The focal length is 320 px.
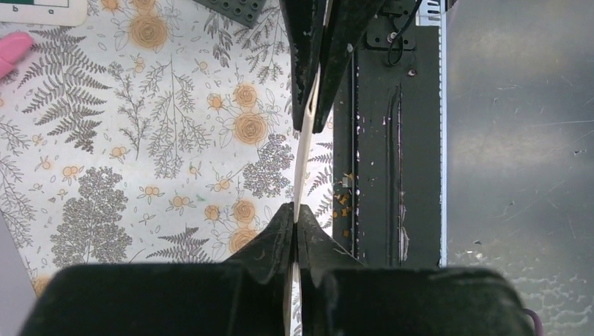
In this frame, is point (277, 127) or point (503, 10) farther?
point (503, 10)

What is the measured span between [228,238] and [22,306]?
9.74 inches

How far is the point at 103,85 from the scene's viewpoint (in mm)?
383

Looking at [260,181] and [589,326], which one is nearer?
[260,181]

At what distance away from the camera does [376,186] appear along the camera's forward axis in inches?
16.60

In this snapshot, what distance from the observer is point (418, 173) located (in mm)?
428

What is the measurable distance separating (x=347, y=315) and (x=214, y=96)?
15.58 inches

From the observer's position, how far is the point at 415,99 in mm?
429

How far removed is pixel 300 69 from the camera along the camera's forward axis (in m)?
0.106

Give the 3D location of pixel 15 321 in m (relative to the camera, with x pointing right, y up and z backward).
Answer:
(-0.327, -0.179, -0.365)

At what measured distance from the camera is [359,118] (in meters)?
0.421

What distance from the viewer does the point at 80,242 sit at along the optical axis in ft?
1.232

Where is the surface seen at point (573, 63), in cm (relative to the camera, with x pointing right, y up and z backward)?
(41.4, 15.6, -46.3)

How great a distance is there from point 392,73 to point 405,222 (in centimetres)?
20.3

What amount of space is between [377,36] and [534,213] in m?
0.341

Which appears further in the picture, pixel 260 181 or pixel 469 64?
pixel 469 64

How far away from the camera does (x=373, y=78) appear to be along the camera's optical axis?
0.424 meters

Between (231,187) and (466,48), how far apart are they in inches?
14.97

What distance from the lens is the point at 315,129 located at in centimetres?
12.8

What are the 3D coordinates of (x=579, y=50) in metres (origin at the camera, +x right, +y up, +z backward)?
(0.424, 0.177, -0.465)

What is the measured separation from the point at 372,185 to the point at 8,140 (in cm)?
44.5
